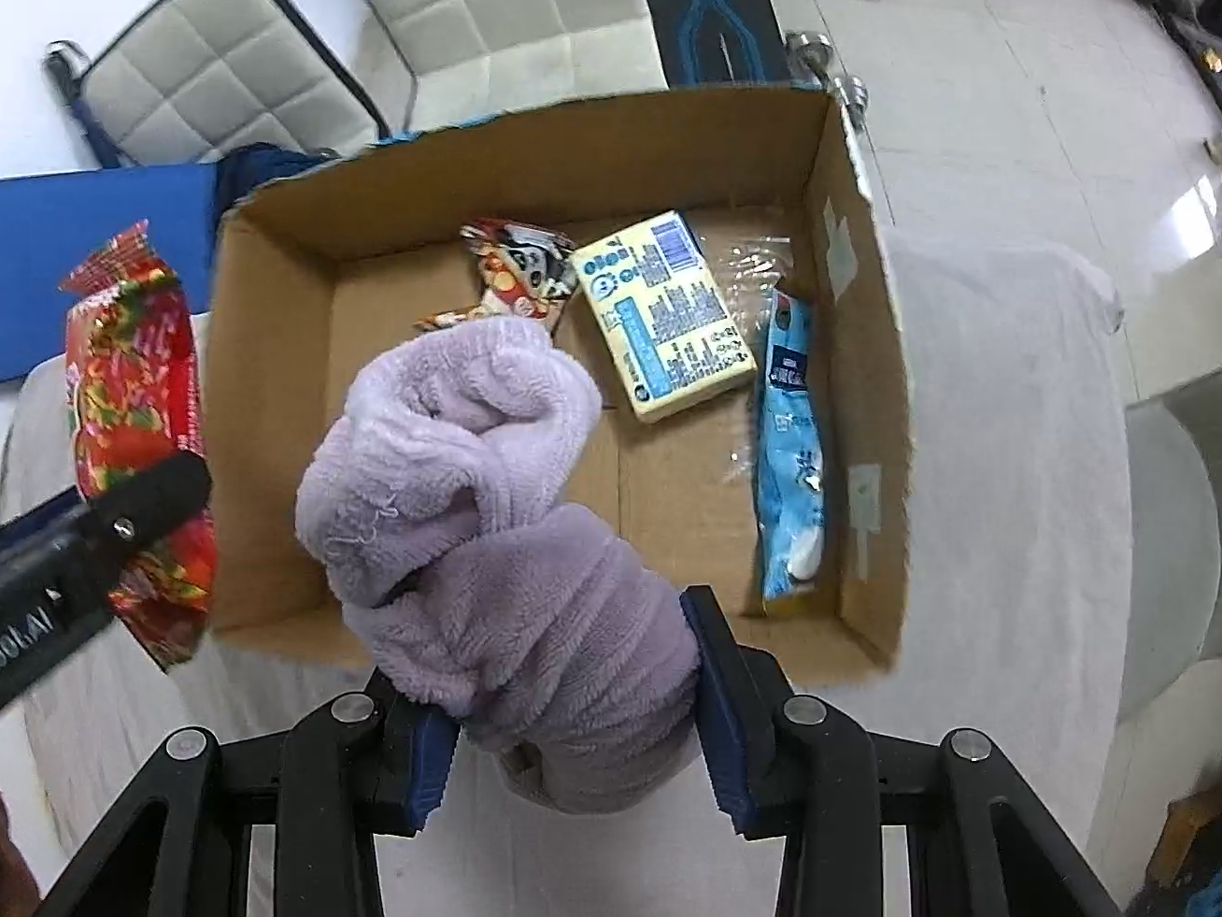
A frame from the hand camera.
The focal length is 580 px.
Input: To get to the rolled lilac fleece cloth near (489, 508), which way along the depth axis does the yellow pack near (661, 312) move, closer to the camera or farther from it?
Output: closer
Input: Based on the image, is the yellow pack near (661, 312) more than 0.2 m across? Reply YES or NO.
Output: NO.
Input: So to get the rolled lilac fleece cloth near (489, 508) to the blue packet near (788, 434), are we moving it closer to the camera or farther from the camera?
Output: farther
Input: Determine if the blue packet near (788, 434) sits right or left of the rolled lilac fleece cloth near (489, 508) in the picture.
Output: right
Input: Judging by depth from the camera, is the small red snack near (517, 275) closer or farther than the rolled lilac fleece cloth near (489, 508)?
Output: farther
Input: If the blue packet near (788, 434) stays put, which way does the small red snack near (517, 275) go to reach it, right or left?
Output: right
Input: As the frame is displayed, does the small red snack near (517, 275) sit down or up from the blue packet near (788, 434)?
Output: up
